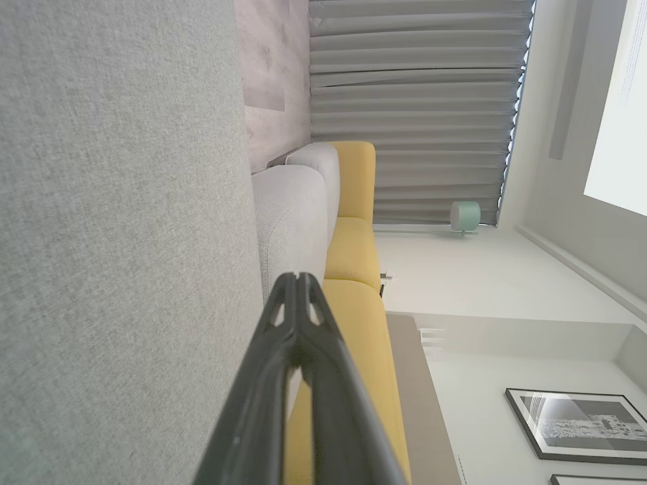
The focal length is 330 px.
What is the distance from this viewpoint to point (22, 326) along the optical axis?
9.9 centimetres

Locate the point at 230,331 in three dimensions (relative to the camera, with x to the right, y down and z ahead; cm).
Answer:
(-8.1, 7.8, 27.8)

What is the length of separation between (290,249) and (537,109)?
367.3 centimetres

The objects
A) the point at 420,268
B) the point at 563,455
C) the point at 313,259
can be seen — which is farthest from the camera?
the point at 420,268

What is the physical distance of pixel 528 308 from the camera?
2.138 metres

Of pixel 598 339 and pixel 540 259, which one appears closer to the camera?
pixel 598 339

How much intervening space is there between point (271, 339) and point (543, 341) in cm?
246.3

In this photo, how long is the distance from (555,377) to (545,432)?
19.52 inches

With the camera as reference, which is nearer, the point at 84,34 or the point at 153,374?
the point at 84,34

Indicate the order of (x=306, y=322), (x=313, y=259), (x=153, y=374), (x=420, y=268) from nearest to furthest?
(x=306, y=322), (x=153, y=374), (x=313, y=259), (x=420, y=268)

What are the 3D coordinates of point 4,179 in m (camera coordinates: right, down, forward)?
(-0.101, -0.020, 0.094)

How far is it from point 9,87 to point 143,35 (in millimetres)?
90

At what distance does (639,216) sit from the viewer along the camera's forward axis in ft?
7.498

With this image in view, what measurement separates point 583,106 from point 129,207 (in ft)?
12.353

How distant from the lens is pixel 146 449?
16.2cm

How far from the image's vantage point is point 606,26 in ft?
8.731

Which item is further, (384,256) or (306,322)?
(384,256)

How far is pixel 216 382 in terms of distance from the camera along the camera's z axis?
24.5cm

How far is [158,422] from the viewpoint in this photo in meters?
0.172

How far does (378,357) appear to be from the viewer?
121.2 centimetres

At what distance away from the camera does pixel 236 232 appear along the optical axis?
0.978ft

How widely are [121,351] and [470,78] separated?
12.880 feet

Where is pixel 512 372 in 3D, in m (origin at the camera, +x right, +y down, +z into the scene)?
(1.104, 0.761, 1.967)
